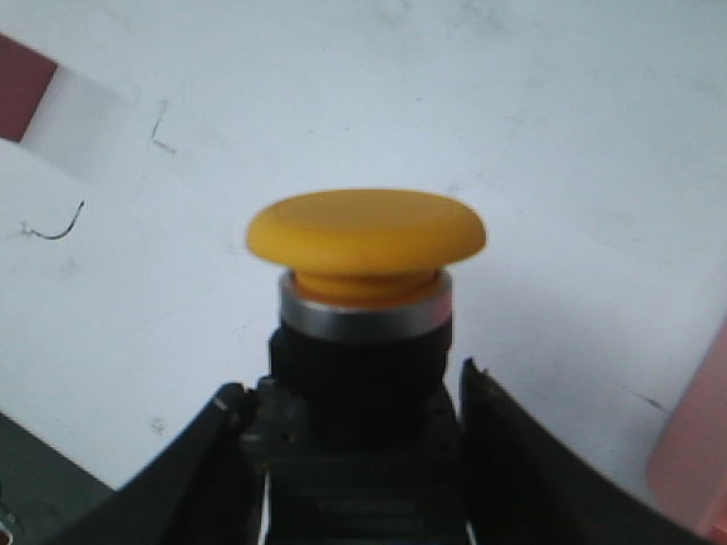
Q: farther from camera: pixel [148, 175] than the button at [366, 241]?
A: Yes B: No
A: A
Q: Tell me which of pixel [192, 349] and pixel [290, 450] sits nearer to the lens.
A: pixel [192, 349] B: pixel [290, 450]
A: B
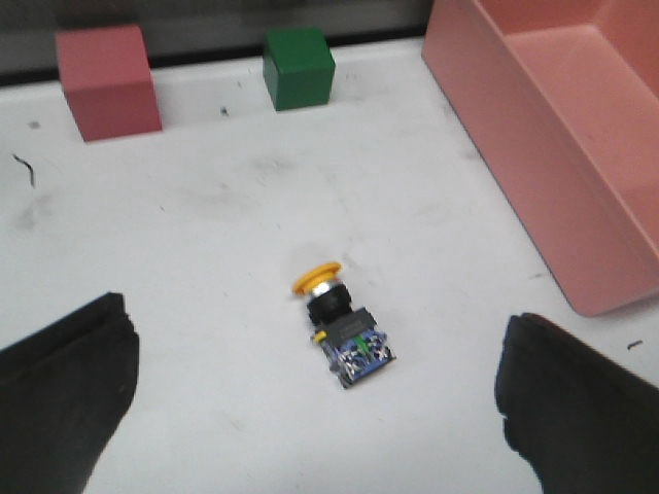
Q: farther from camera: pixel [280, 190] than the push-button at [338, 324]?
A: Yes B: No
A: A
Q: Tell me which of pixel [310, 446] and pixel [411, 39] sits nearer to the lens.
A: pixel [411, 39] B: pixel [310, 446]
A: B
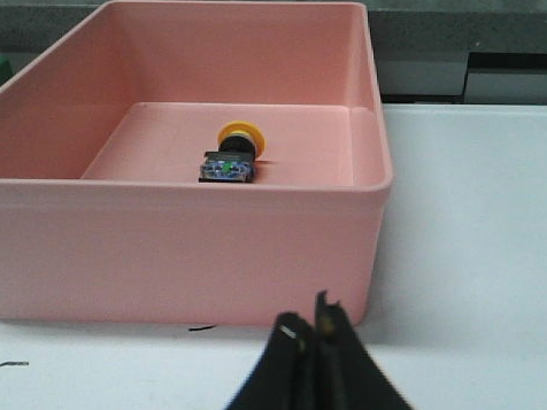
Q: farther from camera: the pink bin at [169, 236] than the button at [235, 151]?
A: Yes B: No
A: B
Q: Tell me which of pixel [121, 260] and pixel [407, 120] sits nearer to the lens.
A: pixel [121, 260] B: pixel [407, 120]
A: A
